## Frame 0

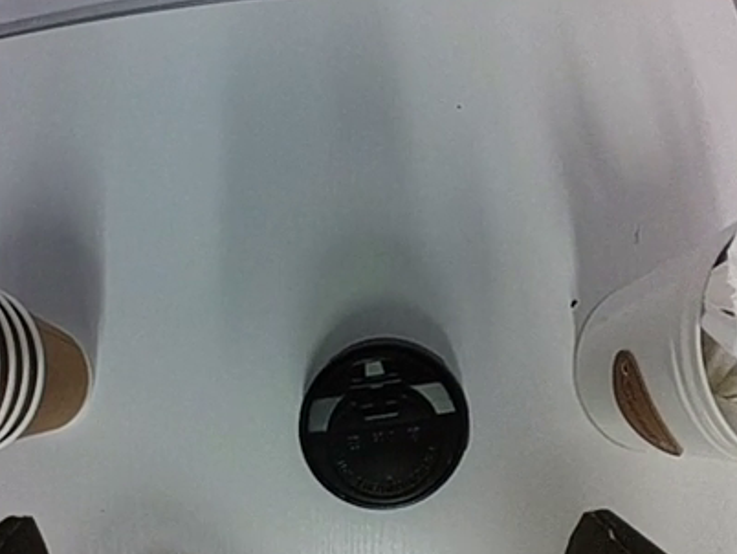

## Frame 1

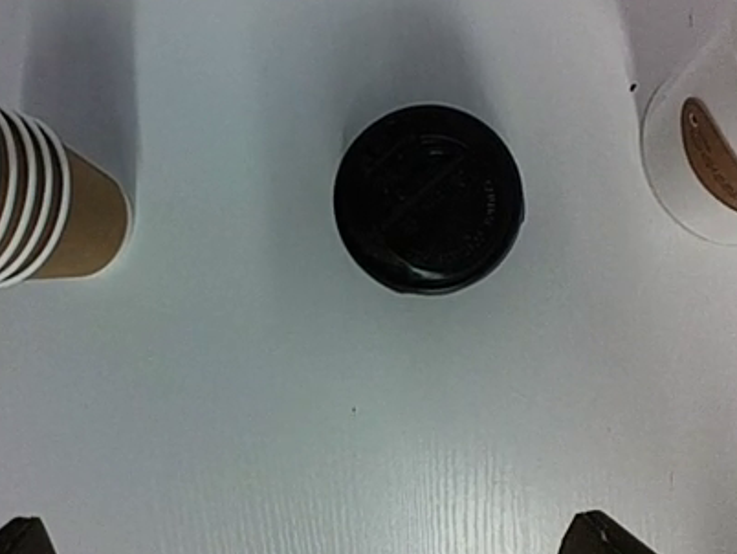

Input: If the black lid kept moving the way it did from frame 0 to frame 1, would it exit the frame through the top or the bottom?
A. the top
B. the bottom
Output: A
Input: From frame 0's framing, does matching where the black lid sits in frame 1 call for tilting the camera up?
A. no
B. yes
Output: A
